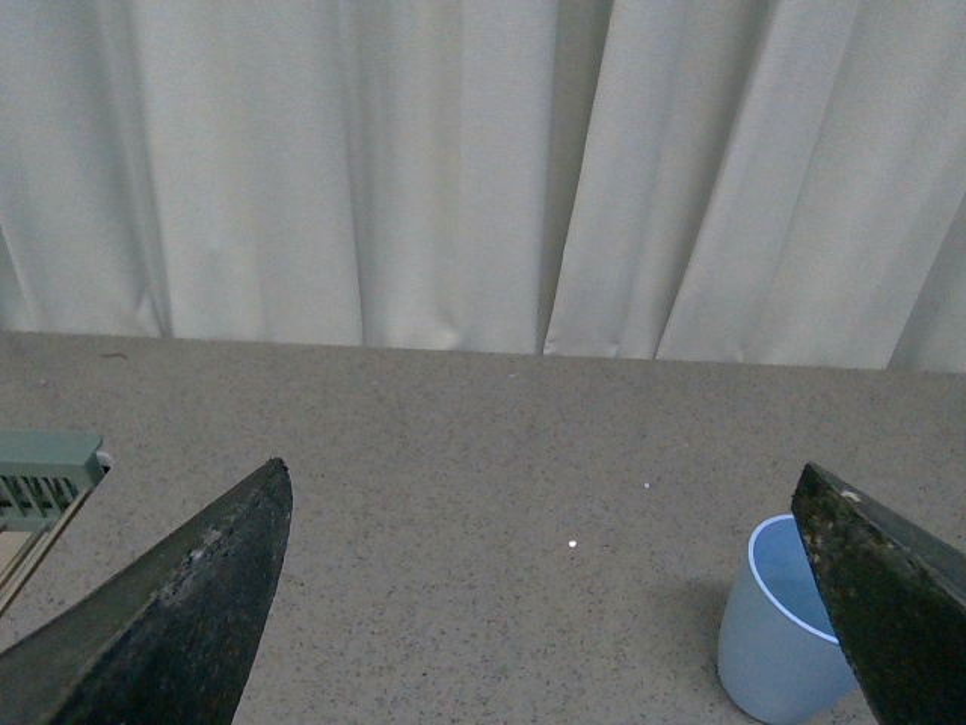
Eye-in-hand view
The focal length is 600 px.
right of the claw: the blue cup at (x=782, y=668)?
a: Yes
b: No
a
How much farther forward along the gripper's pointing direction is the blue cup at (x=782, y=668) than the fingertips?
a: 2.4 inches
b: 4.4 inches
b
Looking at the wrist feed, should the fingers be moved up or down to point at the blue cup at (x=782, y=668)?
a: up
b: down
b
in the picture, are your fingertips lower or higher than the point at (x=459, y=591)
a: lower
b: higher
b
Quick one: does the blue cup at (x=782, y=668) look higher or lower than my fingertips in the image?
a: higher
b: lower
b
